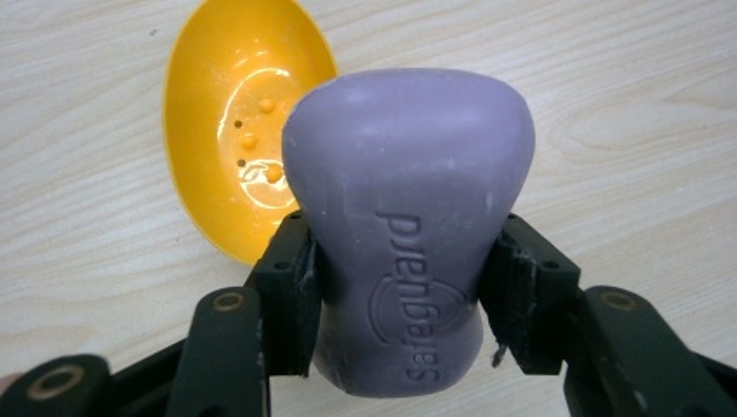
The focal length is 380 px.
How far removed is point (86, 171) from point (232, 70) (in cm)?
10.1

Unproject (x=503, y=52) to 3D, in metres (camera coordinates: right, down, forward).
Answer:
(0.084, -0.098, 0.235)

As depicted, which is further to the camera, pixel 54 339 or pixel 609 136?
pixel 609 136

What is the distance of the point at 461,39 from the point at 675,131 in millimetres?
147

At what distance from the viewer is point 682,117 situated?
9.34 inches

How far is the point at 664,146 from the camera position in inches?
9.17

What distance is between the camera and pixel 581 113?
0.23 meters

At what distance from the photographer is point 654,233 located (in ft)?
0.73

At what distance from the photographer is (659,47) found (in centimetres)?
24.4

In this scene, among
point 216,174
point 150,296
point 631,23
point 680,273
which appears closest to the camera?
point 216,174

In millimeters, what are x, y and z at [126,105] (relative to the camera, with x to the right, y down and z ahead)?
(-137, -59, 211)

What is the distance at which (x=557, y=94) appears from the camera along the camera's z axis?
233 millimetres

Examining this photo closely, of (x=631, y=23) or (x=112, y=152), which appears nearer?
(x=112, y=152)

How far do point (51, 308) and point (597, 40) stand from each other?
1.155 feet

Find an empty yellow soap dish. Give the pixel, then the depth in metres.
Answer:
[230, 105], 0.185 metres

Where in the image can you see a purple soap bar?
(409,226)

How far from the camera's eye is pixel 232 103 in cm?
18.6

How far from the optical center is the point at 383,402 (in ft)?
0.64

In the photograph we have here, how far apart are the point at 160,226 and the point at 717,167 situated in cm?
33.2
